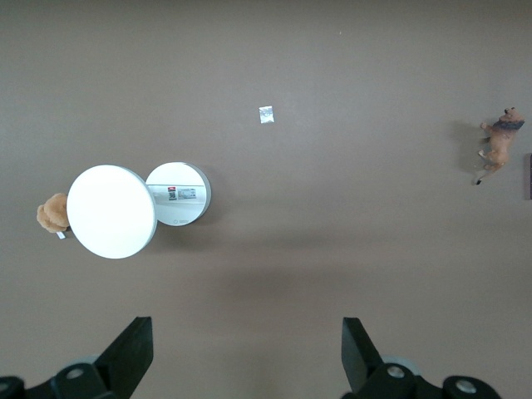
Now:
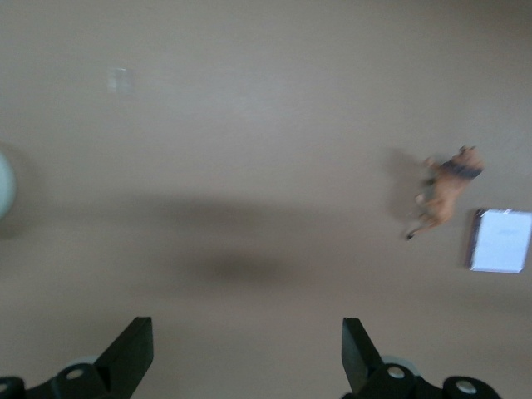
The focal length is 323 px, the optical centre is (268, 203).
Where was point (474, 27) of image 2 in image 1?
[499, 24]
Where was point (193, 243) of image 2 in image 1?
[323, 210]
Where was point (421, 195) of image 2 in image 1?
[482, 150]
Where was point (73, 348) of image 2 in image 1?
[255, 291]
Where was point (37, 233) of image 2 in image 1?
[227, 218]
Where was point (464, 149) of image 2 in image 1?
[506, 110]
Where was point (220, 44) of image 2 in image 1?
[323, 78]
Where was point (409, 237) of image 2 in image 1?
[478, 183]
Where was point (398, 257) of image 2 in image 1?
[472, 199]
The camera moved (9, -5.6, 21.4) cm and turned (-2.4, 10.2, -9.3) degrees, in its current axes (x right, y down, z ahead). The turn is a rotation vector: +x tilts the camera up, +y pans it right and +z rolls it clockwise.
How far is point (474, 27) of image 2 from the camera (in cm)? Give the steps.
In image 1: (499, 24)
Lens distortion: small
With the camera's turn undone = (499, 24) rotated by (2.4, -10.2, 9.3) degrees = (448, 59)
Parallax in y = 59 - 27 = 32 px
Pixels from centre = 59 - 203 = -144 px
Depth = (focal length × move down - pixels from centre × move ahead) / parallax = (323 × (-5.6) - (-144) × 21.4) / 32 = (-1808.8 - (-3081.6)) / 32 = 1272.8 / 32 = 39.8 cm
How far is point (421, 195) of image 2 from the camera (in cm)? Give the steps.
In image 1: (482, 150)
Lens distortion: small
With the camera's turn undone = (482, 150) rotated by (2.4, -10.2, 9.3) degrees = (414, 170)
Parallax in y = 170 - 195 = -25 px
Pixels from centre = 170 - 203 = -33 px
Depth = (focal length × move down - pixels from centre × move ahead) / parallax = (323 × (-5.6) - (-33) × 21.4) / (-25) = (-1808.8 - (-706.2)) / (-25) = -1102.6 / (-25) = 44.1 cm
